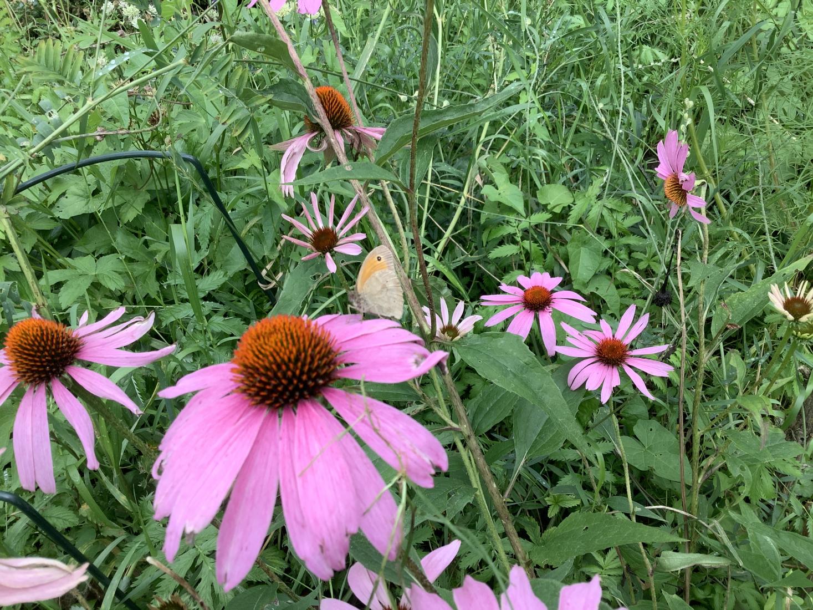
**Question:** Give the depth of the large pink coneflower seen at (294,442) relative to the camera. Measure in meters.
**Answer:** Roughly 0.189 meters.

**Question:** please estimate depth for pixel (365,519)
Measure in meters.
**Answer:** Roughly 0.179 meters.

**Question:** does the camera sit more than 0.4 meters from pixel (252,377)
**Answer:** Nope.

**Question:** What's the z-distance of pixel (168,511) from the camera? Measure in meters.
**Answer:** Roughly 0.178 meters.

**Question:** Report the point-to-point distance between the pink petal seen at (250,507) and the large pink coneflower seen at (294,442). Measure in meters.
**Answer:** Roughly 0.022 meters.

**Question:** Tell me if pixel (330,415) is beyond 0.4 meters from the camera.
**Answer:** Nope.

